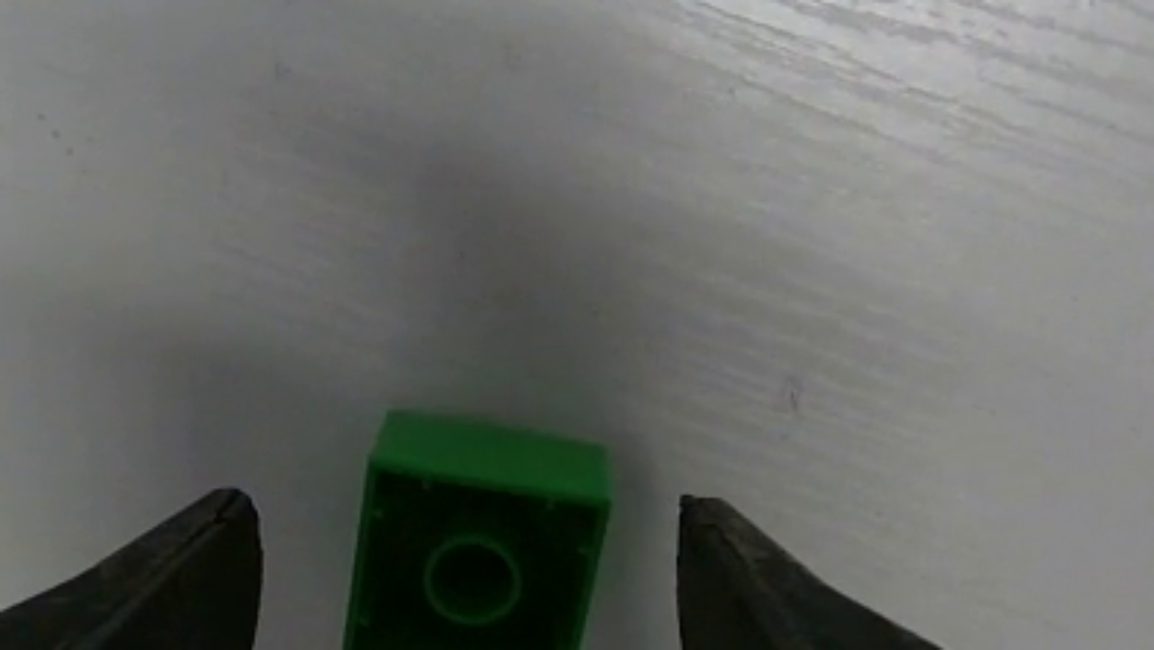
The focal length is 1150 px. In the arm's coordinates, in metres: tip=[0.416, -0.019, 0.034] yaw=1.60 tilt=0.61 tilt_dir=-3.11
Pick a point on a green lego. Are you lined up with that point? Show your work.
Green lego: pixel (484, 513)
Spot straight below the gripper: (464, 518)
Error right in the picture ~ 0.003 m
Error up in the picture ~ 0.000 m
Picture right, in the arm's axes = (cos(yaw), sin(yaw)) = (cos(1.60), sin(1.60)) = (-0.029, 1.000)
Picture up, in the arm's axes = (-sin(yaw), cos(yaw)) = (-1.000, -0.029)
Move = error right * picture right + error up * picture up = 0.003 * (-0.029, 1.000) + 0.000 * (-1.000, -0.029) = (0.000, 0.003) m
New position = tip + move = (0.416, -0.019) + (0.000, 0.003) = (0.416, -0.016) m
Length of the move = sqrt(0.000**2 + 0.003**2) = 0.003 m
Lined up (within 0.02 m)? 0.003 < 0.02, so yes
